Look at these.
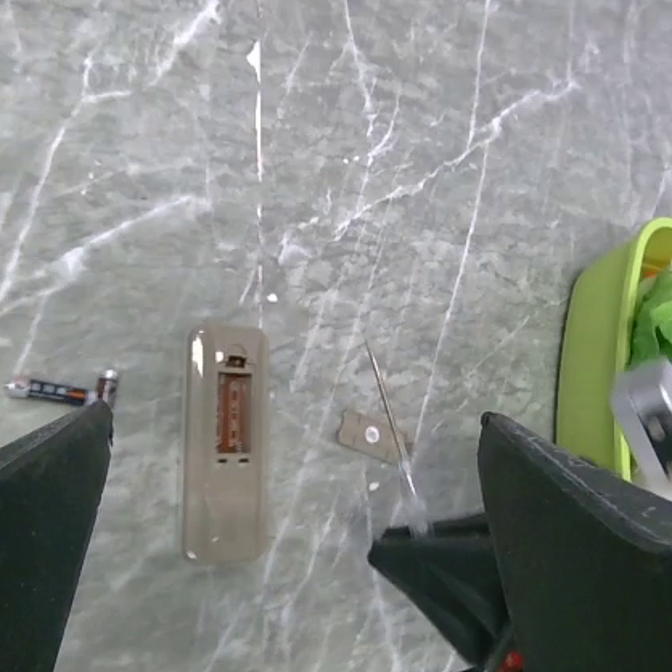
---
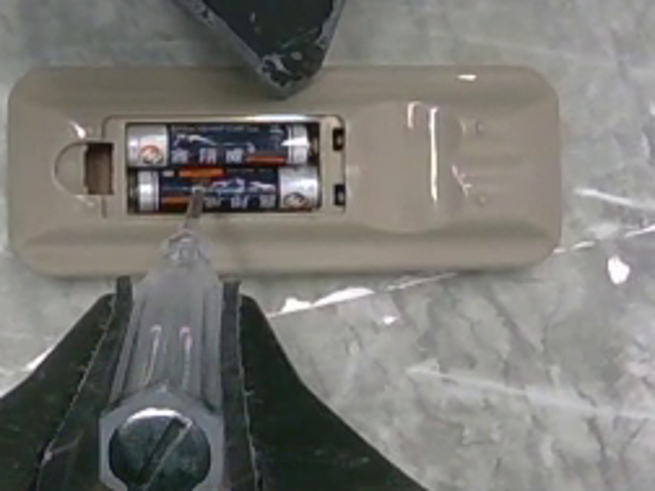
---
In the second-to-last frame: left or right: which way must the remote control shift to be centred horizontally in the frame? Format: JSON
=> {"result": "right"}
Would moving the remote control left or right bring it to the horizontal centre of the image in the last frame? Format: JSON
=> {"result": "left"}
